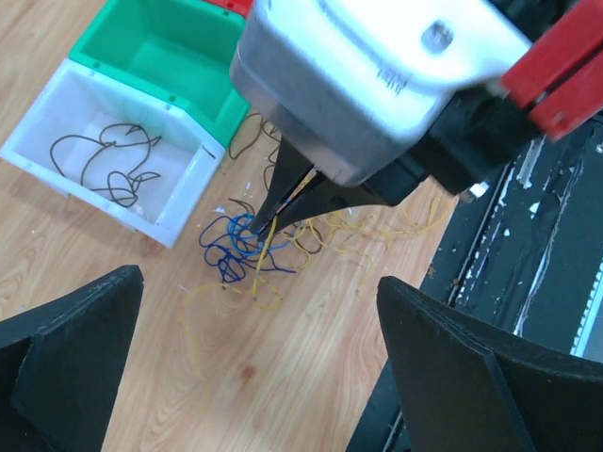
[request] After the wrist spins the camera 180 degrees about its viewing axis, where does the white bin at pixel (84,103) appear, right or left?
[reply] Right
[request] To put the white bin at pixel (84,103) at the image centre by sliding the object itself, should it move left or right?
[reply] Right
